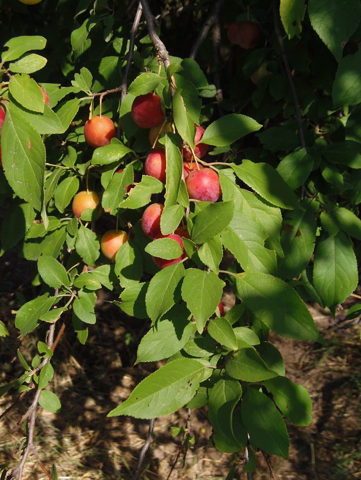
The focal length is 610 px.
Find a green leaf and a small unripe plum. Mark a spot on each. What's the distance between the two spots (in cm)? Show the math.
Green leaf: pixel (164, 390), depth ≈ 43.4 cm
Small unripe plum: pixel (203, 185), depth ≈ 46.5 cm
Offset across the image ≈ 15.3 cm
Depth offset = 46.5 - 43.4 = 3.1 cm
Distance = √(offset across the image² + depth offset²) = √(15.3² + 3.1²) = 15.6 cm
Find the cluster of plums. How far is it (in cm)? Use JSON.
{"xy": [152, 167], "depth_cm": 48.1}
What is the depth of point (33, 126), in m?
0.454
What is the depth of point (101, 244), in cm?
57.5
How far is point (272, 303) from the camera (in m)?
0.440
